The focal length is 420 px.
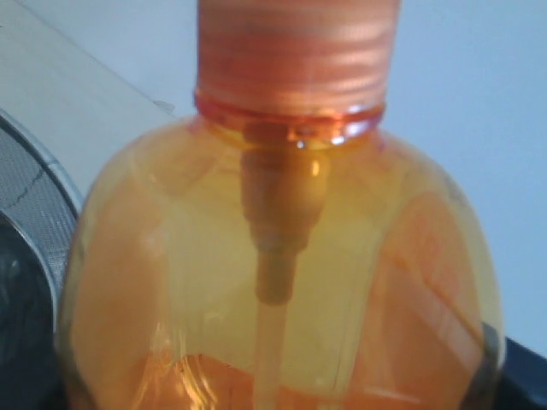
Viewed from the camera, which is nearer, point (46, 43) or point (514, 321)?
point (46, 43)

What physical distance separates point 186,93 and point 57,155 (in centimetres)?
14.7

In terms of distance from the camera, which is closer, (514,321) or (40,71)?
(40,71)

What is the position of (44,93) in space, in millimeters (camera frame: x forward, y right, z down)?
(345, -184, -76)

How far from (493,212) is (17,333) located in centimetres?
41.0

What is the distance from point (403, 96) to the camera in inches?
14.93

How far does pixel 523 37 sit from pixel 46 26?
16.60 inches

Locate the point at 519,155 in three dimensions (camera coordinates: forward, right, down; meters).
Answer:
(0.386, 0.224, -0.029)

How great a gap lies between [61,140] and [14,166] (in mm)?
139

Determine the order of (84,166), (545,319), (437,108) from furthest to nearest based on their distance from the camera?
(545,319) → (437,108) → (84,166)

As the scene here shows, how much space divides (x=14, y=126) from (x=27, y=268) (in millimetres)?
72

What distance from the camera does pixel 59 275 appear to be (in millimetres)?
165

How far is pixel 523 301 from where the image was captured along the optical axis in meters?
0.467

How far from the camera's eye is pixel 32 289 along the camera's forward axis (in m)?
0.160

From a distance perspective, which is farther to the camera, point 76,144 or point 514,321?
point 514,321

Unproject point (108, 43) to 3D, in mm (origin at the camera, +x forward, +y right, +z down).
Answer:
(406, -156, -137)

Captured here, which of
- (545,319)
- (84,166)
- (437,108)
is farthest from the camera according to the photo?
(545,319)

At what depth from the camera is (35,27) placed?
0.394 meters

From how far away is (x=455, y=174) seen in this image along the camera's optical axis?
40.7cm

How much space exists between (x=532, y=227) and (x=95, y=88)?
44.0 centimetres

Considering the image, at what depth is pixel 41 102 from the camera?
33.5 centimetres

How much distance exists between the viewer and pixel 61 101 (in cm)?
35.0

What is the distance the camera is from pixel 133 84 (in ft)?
1.390
